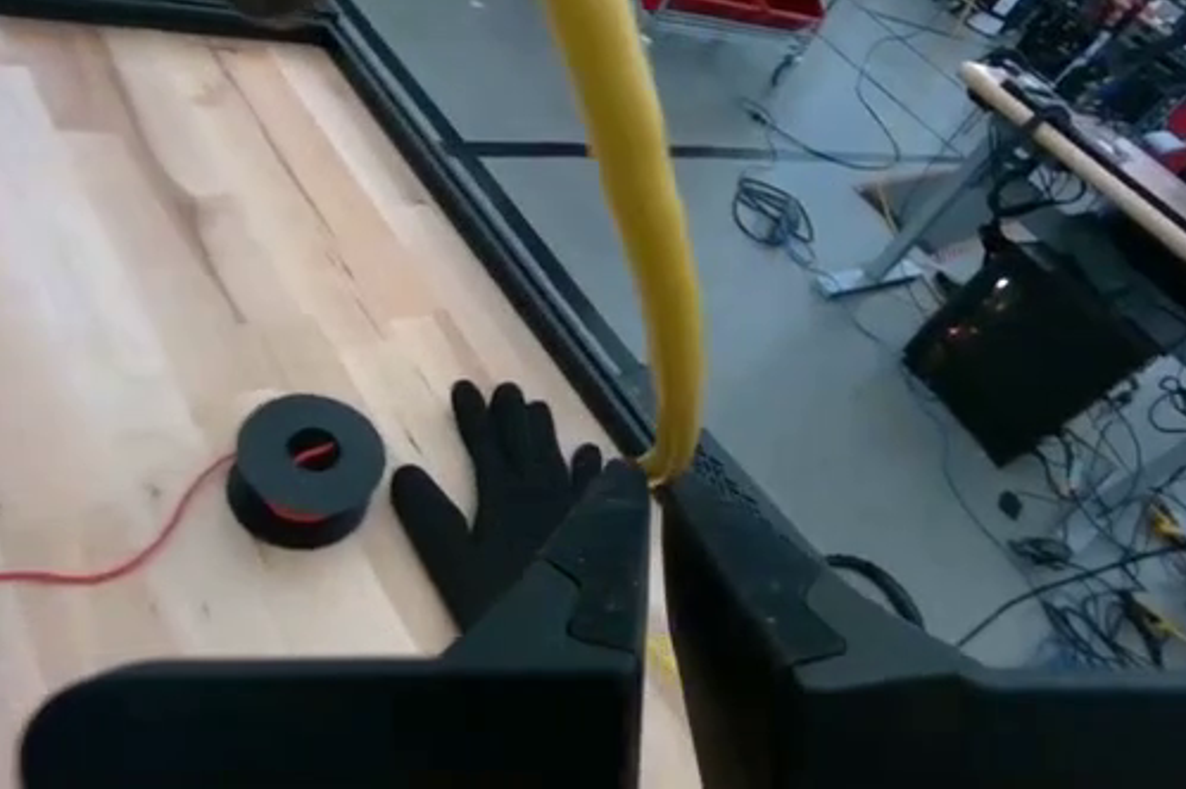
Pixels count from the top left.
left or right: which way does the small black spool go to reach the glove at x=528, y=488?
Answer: Right.
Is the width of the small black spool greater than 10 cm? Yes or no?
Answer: No.
